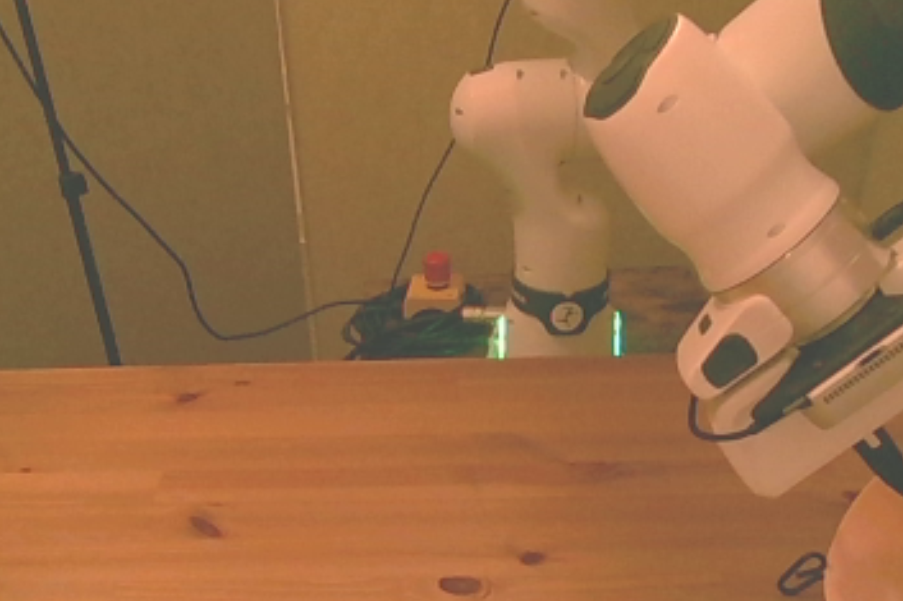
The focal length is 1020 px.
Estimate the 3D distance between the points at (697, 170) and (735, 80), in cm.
5.0
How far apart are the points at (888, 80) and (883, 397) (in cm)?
17.0
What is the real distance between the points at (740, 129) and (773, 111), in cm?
2.9
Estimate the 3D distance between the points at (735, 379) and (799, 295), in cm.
5.9
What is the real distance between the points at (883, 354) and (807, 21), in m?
0.184
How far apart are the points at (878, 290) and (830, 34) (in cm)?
13.7
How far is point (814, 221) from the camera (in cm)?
53.5
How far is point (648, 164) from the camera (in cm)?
53.1
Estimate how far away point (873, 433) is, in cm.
58.9
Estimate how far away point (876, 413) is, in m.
0.577
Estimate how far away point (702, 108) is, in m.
0.513
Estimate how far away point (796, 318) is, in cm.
54.2
